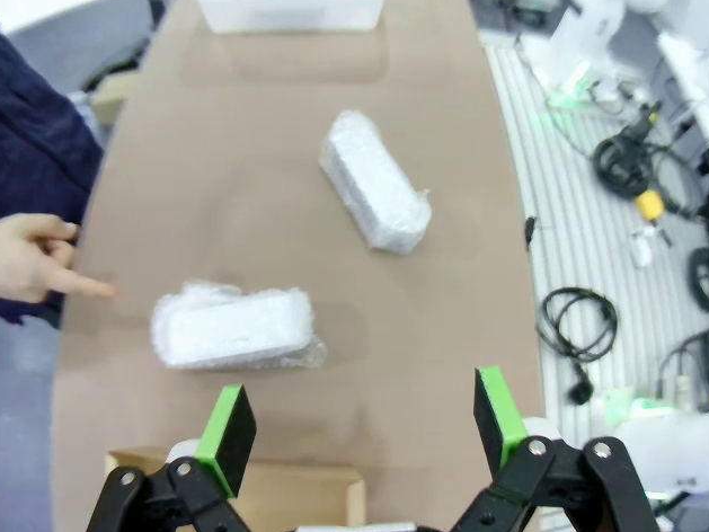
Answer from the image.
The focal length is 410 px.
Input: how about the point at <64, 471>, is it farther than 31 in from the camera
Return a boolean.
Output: False
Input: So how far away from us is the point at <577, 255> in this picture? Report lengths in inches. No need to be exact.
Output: 26 in.
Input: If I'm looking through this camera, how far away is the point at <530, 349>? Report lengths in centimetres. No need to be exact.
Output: 46 cm.
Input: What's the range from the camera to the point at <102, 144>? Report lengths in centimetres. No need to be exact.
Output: 149 cm.
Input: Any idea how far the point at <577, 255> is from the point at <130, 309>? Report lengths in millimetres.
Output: 707 mm.
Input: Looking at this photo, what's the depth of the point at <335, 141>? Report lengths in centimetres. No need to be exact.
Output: 45 cm.
